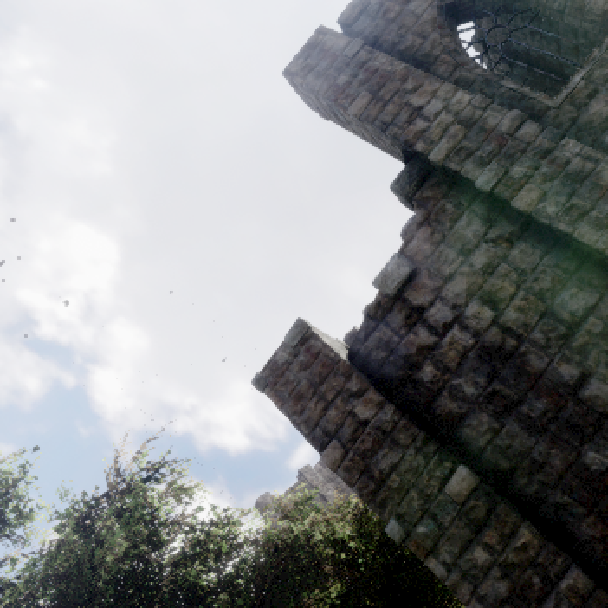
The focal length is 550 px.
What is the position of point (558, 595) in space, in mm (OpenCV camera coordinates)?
(3048, 3420, 6785)

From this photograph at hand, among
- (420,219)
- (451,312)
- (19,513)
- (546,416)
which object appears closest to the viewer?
(546,416)

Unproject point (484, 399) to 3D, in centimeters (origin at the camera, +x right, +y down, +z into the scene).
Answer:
(259, 133, 791)

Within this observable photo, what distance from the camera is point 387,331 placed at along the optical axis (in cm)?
883

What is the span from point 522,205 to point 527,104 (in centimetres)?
201

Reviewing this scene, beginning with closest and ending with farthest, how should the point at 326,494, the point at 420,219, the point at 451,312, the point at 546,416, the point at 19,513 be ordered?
the point at 546,416, the point at 451,312, the point at 420,219, the point at 19,513, the point at 326,494

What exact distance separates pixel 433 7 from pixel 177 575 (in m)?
11.0

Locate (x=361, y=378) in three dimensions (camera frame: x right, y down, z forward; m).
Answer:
(0.90, 1.10, 8.54)

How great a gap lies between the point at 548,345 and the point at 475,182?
266cm

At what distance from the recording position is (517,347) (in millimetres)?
7854

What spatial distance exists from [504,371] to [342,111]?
567 cm

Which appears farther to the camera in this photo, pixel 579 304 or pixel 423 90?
pixel 423 90

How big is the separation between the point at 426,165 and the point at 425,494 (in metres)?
5.15

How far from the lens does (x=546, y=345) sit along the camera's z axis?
7680mm

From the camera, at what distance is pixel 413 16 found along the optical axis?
33.5 feet

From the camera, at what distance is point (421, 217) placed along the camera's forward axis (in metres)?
9.03

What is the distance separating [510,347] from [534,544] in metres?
2.50

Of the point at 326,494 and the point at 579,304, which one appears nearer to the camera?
the point at 579,304

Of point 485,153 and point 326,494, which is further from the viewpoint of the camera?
point 326,494

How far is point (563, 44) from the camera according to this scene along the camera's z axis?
1230 cm

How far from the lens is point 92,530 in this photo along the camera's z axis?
32.0 feet

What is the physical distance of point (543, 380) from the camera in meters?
7.61

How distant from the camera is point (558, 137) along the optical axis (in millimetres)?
7899
